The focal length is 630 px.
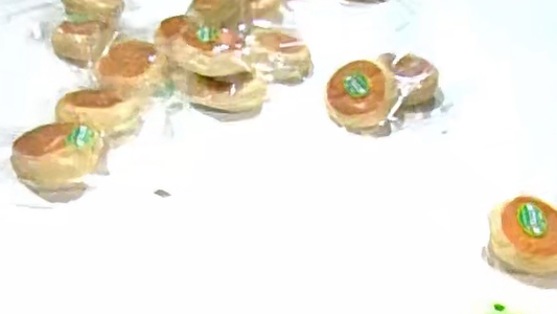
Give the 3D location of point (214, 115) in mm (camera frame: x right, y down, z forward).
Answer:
(-79, -51, 795)

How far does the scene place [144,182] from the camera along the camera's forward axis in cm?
71.5

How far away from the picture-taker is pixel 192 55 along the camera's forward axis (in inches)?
31.03

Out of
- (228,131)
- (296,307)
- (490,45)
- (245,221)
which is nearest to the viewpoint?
(296,307)

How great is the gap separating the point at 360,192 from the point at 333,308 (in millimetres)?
160

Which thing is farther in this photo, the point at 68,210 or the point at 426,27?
the point at 426,27

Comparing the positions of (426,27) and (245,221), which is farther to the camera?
(426,27)

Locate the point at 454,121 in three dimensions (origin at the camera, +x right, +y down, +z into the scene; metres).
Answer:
(0.230, -0.046, 0.813)

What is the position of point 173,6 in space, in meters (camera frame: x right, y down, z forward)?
(-0.160, -0.231, 0.988)

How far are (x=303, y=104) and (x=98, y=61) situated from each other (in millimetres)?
273

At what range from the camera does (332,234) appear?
691 mm

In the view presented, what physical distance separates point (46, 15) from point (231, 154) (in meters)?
0.407

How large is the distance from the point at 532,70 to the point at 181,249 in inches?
21.76

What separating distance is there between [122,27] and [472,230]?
55.4cm

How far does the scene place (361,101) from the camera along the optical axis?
2.580 ft

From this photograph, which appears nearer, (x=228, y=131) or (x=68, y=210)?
(x=68, y=210)

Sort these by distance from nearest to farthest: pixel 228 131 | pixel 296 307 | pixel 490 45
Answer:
pixel 296 307 → pixel 228 131 → pixel 490 45

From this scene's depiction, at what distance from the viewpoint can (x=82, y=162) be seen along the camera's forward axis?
69.8 cm

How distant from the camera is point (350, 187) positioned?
740mm

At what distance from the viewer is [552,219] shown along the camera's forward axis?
0.643 metres

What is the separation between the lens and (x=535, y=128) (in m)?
0.807

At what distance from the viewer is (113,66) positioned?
843 mm

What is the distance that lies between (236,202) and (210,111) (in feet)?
0.473
